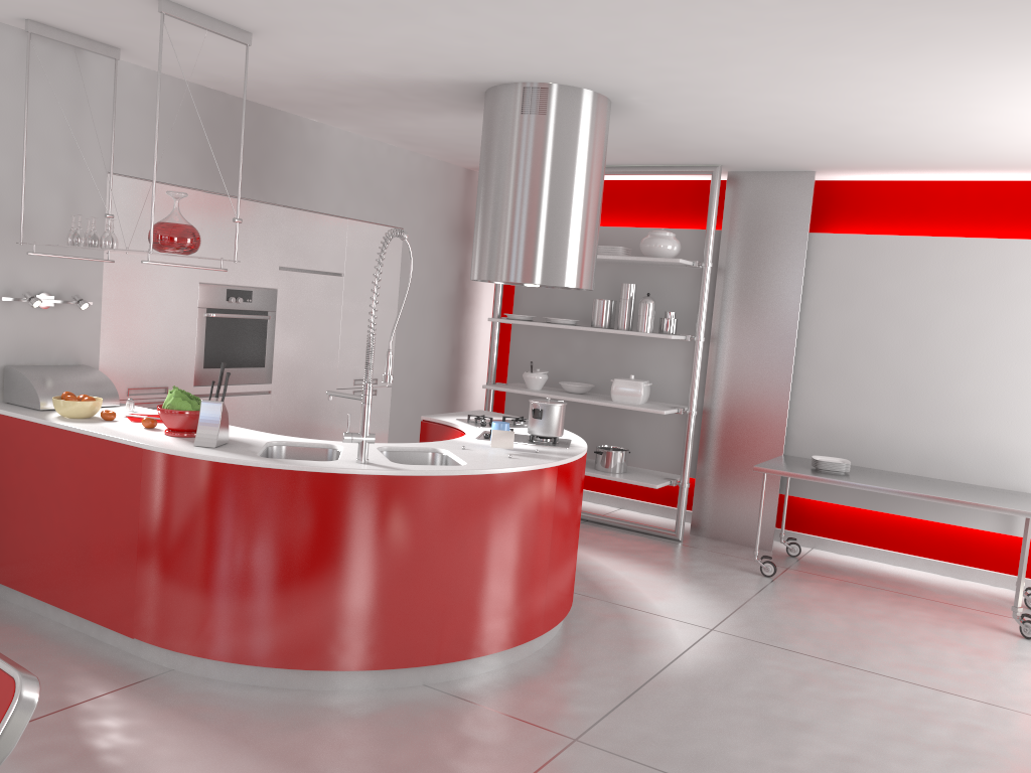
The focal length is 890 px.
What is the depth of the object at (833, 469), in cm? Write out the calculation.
Endpoints: (811, 469), (850, 468)
Physical size ≈ 24.5 cm
Size in the image = √((850 − 811)² + (469 − 468)²) = 39 px
Depth = focal length × physical size ÷ size in the image = 890 × 24.5 ÷ 39 = 559.1 cm
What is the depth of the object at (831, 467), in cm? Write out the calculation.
Endpoints: (811, 465), (850, 468)
Physical size ≈ 24.6 cm
Size in the image = √((850 − 811)² + (468 − 465)²) = 39 px
Depth = focal length × physical size ÷ size in the image = 890 × 24.6 ÷ 39 = 561.4 cm
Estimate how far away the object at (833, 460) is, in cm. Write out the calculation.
Endpoints: (812, 459), (850, 460)
Physical size ≈ 23.8 cm
Size in the image = √((850 − 812)² + (460 − 459)²) = 38 px
Depth = focal length × physical size ÷ size in the image = 890 × 23.8 ÷ 38 = 557.4 cm
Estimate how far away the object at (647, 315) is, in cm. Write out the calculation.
Endpoints: (649, 293), (645, 333)
Physical size ≈ 27.8 cm
Size in the image = √((649 − 645)² + (333 − 293)²) = 40 px
Depth = focal length × physical size ÷ size in the image = 890 × 27.8 ÷ 40 = 618.5 cm
